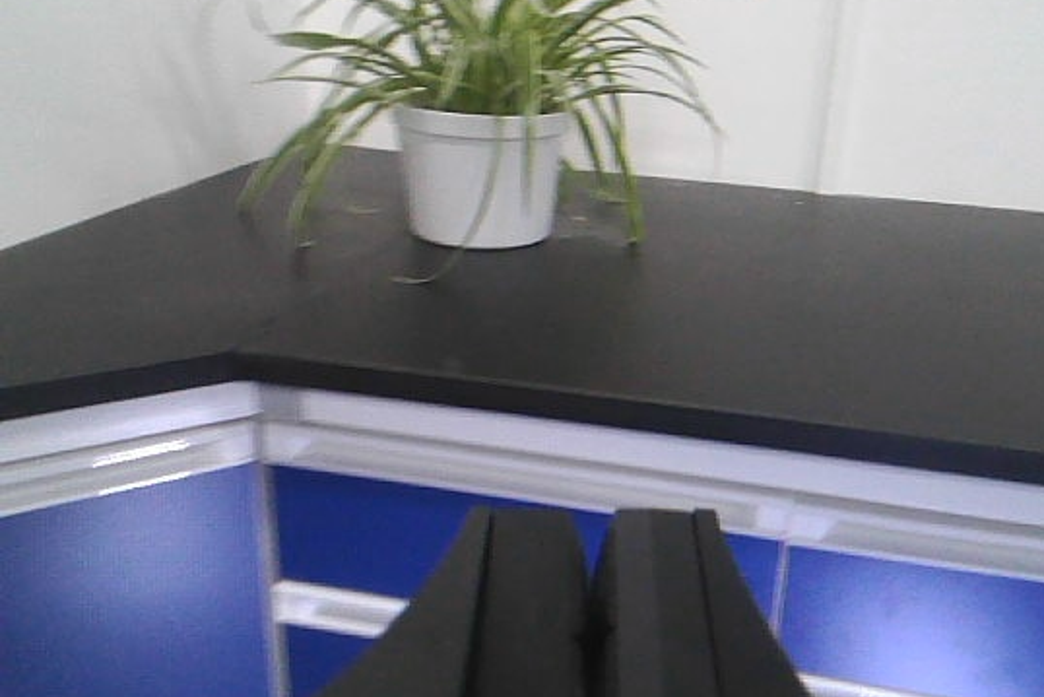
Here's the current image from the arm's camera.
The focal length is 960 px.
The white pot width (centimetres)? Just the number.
14.1
